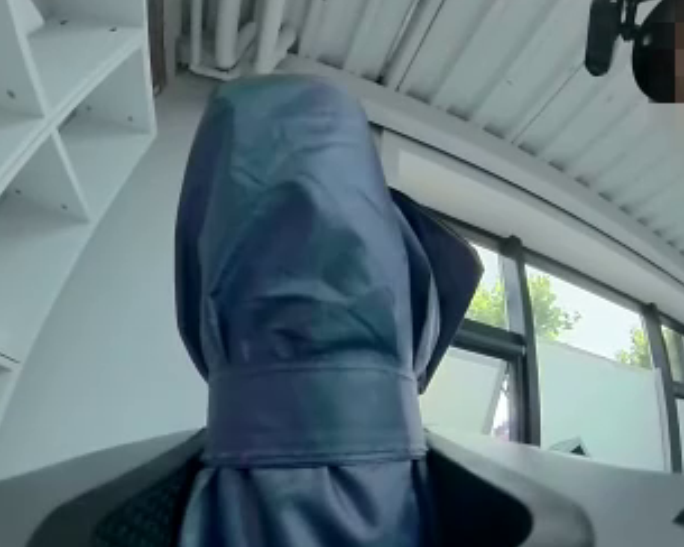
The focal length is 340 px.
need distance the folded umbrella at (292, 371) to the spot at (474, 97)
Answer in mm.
1967mm
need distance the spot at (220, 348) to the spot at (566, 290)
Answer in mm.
2664mm
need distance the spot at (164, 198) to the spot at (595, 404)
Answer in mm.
2653mm
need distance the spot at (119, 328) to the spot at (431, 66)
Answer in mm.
1765mm
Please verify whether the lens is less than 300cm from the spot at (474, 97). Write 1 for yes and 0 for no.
1
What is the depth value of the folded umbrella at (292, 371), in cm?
9.3cm
